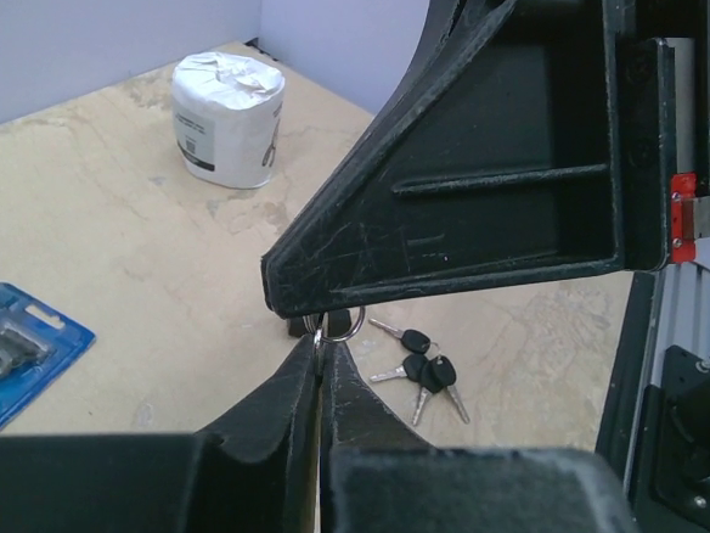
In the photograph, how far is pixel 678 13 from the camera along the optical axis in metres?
0.105

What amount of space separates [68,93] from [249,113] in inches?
10.77

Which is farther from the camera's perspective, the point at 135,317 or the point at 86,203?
the point at 86,203

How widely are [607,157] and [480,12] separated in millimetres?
43

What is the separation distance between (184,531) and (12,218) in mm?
523

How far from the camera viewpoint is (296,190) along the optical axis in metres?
0.569

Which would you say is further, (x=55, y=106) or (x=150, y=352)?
(x=55, y=106)

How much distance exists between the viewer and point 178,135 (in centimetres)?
52.2

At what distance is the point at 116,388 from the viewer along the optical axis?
363 millimetres

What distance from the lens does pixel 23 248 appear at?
1.394 feet

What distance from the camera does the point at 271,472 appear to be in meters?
0.046

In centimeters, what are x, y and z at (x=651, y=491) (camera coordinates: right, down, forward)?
(26.1, 19.7, 41.1)

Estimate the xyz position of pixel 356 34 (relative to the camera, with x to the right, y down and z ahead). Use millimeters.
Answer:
(3, -357, 734)

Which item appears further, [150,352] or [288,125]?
[288,125]

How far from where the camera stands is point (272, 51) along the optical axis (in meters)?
0.832

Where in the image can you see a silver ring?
(345, 326)

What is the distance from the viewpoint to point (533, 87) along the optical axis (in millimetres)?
110

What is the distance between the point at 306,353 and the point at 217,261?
0.364 metres
